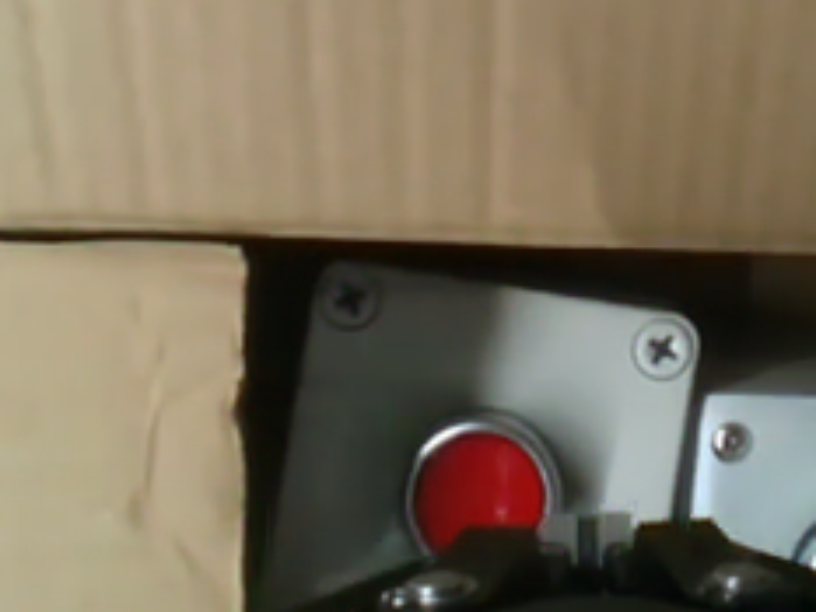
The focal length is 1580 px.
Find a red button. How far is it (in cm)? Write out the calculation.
Location: (478, 484)
Edges: (413, 500), (542, 468)
Apparent size = √((542 - 413)² + (500 - 468)²) = 133 px
Actual size ≈ 2.4 cm
Depth = focal length × actual size / apparent size = 1580 × 2.4 / 133 = 28.5 cm
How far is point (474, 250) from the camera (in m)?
0.304
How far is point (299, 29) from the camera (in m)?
0.222
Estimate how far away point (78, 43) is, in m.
0.223
